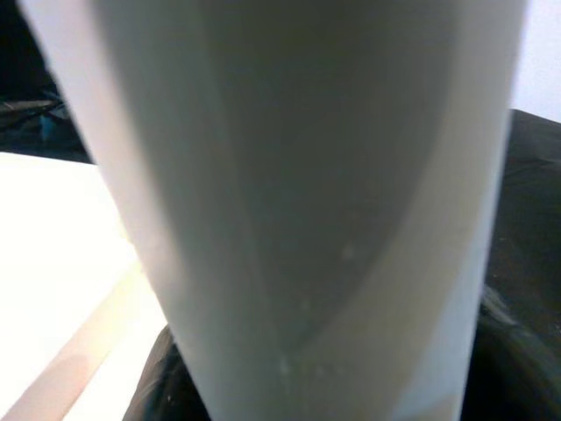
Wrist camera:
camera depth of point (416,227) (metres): 0.051
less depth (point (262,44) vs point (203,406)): point (262,44)
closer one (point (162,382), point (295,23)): point (295,23)
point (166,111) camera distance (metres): 0.044
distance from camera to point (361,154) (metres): 0.044
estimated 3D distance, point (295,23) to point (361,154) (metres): 0.017
